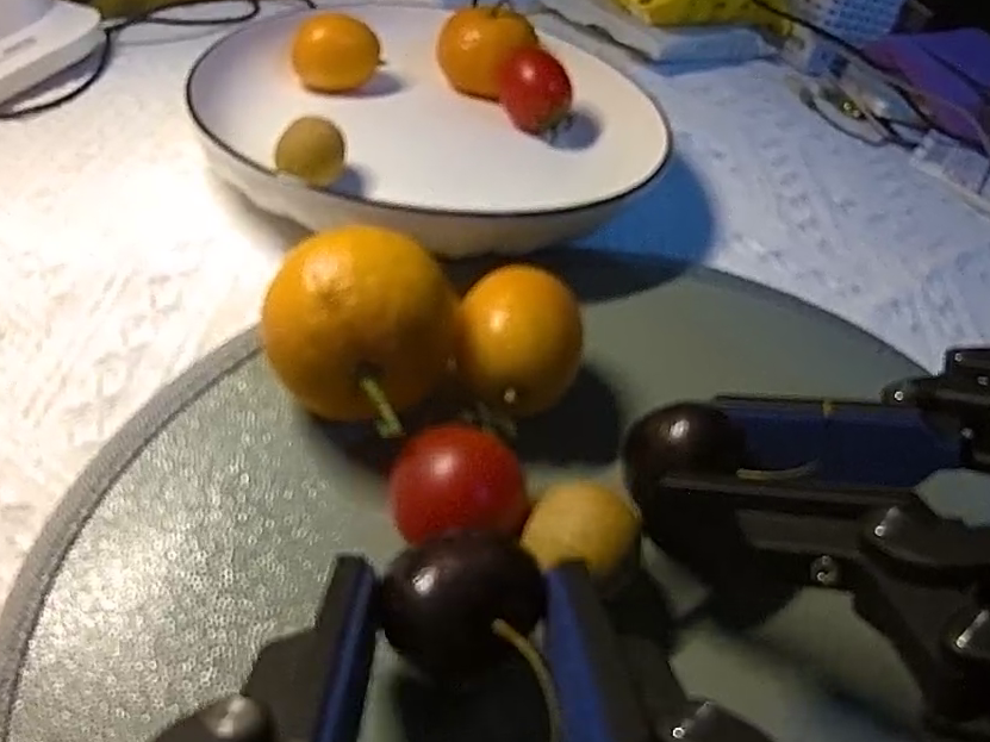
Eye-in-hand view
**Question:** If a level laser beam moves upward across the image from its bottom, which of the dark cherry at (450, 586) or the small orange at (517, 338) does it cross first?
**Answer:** The dark cherry.

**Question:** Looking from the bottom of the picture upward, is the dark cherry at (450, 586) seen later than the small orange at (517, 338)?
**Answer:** No.

